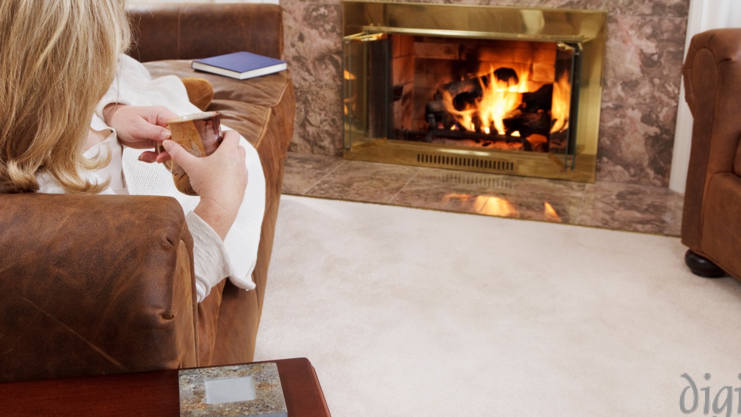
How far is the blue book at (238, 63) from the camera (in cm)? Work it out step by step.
Endpoints: (191, 65), (286, 65)
True size ≈ 29.2 cm
Apparent size = 286 − 191 = 95 px
Focal length ≈ 800 px
Distance from the camera = focal length × true size / apparent size = 800 × 29.2 / 95 = 245.9 cm
